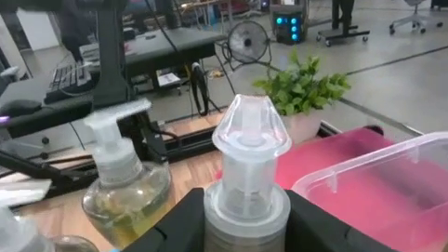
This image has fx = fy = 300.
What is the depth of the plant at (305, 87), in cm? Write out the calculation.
Real size ≈ 9.7 cm
Edges: (288, 66), (322, 108)
Size in the image = √((322 − 288)² + (108 − 66)²) = 54 px
Distance from the camera = focal length × real size / size in the image = 300 × 9.7 / 54 = 53.9 cm
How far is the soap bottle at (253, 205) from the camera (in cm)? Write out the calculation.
Real size ≈ 2.5 cm
Edges: (204, 205), (289, 205)
Size in the image = 289 − 204 = 85 px
Distance from the camera = focal length × real size / size in the image = 300 × 2.5 / 85 = 8.8 cm
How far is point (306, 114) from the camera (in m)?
0.541
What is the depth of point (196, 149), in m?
0.611
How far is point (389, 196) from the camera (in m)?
0.282
